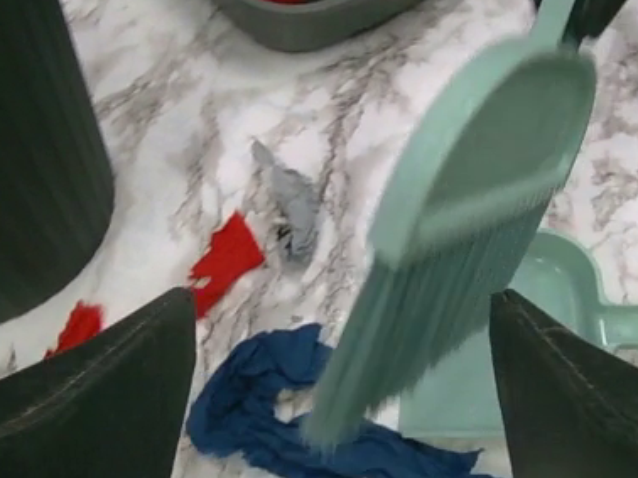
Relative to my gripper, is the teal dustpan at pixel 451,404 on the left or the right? right
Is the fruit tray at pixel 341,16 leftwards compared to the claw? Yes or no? Yes
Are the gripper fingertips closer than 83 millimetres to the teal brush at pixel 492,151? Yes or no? Yes
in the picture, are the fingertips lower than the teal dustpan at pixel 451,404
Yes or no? No
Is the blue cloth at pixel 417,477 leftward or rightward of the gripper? right
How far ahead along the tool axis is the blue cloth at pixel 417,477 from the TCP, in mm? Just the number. 42
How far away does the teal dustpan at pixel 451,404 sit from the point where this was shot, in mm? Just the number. 405
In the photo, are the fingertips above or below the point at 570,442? Above
